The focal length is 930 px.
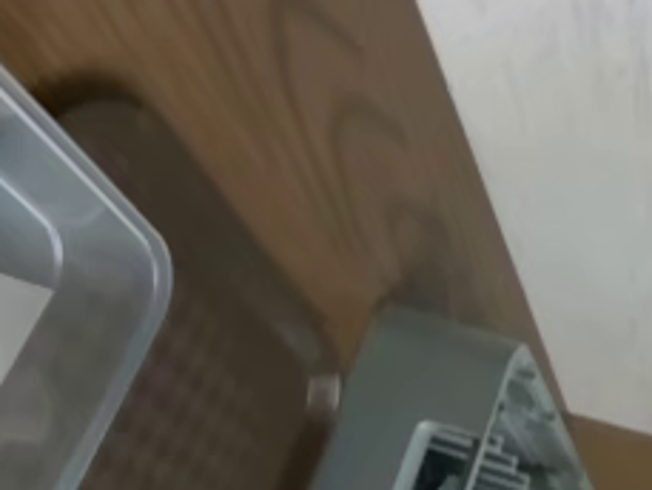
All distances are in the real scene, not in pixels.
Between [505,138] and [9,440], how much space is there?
1.616ft

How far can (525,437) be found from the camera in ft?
2.255

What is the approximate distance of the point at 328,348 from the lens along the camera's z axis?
1.843 ft

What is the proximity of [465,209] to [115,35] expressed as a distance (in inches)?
16.17

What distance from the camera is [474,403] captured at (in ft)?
1.860

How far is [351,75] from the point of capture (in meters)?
0.534

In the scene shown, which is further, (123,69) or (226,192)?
(226,192)

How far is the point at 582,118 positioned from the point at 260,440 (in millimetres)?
304

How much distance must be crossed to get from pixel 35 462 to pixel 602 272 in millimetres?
647

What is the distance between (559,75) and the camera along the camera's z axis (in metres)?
0.590

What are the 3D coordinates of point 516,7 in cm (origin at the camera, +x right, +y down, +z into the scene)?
(11.6, -14.4, 55.1)

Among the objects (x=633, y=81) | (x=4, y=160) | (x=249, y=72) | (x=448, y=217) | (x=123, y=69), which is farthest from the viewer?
(x=448, y=217)

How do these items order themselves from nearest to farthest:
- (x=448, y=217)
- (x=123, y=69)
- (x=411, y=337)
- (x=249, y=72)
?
(x=123, y=69) < (x=249, y=72) < (x=411, y=337) < (x=448, y=217)

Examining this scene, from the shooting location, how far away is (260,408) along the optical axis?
1.695 ft

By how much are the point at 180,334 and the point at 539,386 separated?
0.295 meters

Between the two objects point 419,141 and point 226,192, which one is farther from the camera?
point 419,141

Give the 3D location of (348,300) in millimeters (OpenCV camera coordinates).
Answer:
(16, 35, 587)

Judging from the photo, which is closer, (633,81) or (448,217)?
(633,81)

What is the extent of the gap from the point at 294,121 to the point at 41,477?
0.904 ft

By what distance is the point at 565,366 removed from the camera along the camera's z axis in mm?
1051

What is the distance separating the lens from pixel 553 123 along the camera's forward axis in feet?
2.099

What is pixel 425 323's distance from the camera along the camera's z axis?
2.024 ft

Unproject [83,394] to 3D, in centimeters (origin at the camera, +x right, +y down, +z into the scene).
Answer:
(-6.3, 4.0, 25.9)
